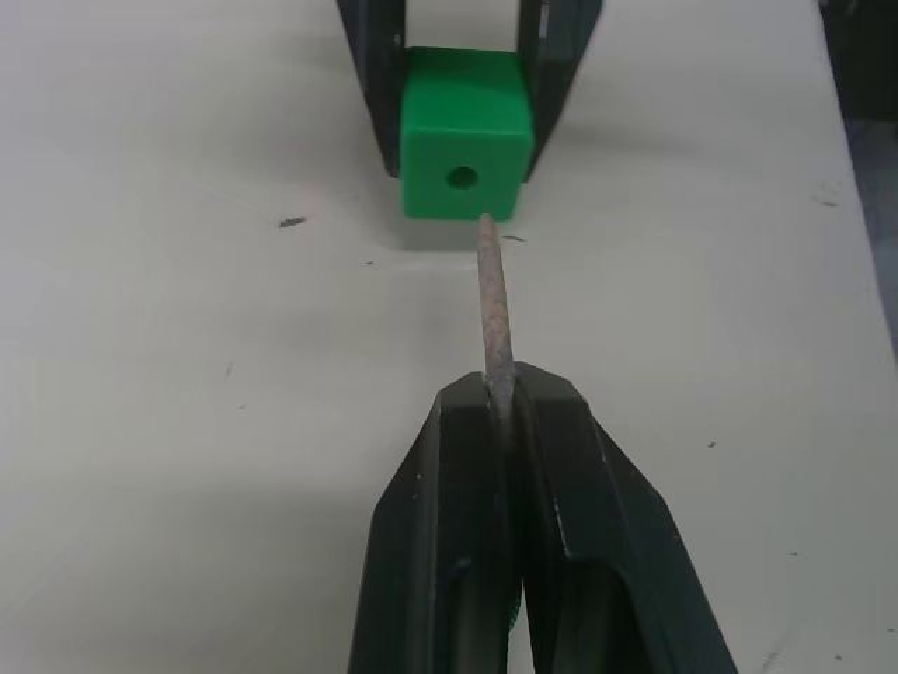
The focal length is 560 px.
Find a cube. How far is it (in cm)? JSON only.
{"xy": [466, 141], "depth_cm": 11.8}
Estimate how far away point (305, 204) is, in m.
0.147
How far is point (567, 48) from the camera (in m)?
0.120
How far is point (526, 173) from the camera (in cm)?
13.6
